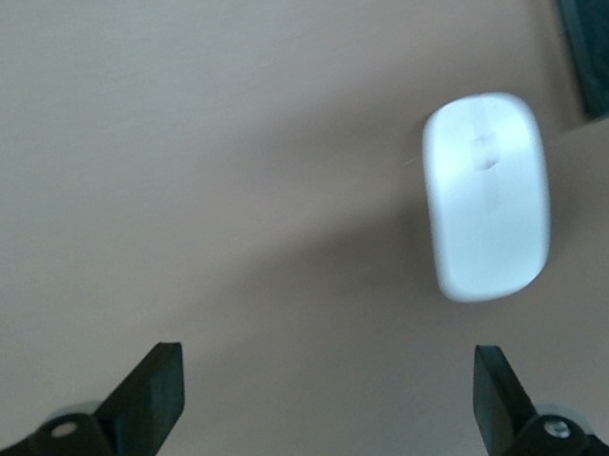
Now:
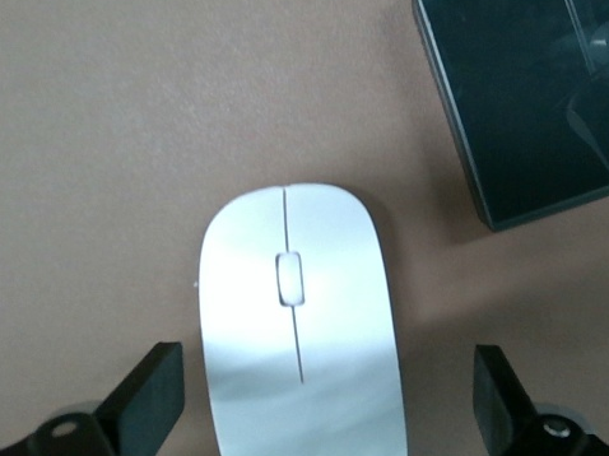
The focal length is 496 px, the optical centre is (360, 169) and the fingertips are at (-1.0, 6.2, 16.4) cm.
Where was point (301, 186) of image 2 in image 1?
[489, 96]
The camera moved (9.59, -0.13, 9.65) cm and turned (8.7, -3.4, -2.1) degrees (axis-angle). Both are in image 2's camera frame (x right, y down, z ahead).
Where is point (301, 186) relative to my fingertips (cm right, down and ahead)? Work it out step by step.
Match in image 1: (489, 96)
Lens distortion: small
With the camera's turn undone = (489, 96) rotated by (-8.7, 3.4, 2.1) degrees = (521, 177)
Disparity in x = 521 - 301 = 220 px
Pixels from centre = 521 - 360 = 161 px
Depth = (focal length × move right - pixels from centre × move ahead) / disparity = (496 × 9.59 - 161 × 9.65) / 220 = (4756.64 - 1553.65) / 220 = 3202.99 / 220 = 14.6 cm
Right of the camera = (x - centre x) × depth / focal length = (301 - 360) × 14.6 / 496 = -1.7 cm
Down from the camera = (y - centre y) × depth / focal length = (186 - 169) × 14.6 / 496 = 0.5 cm
From the fingertips = (right, down, depth) - fingertips = (-1.7, 0.5, 14.6) - (-1.0, 6.2, 16.4) = (-0.7, -5.7, -1.8) cm
Between the fingers? no
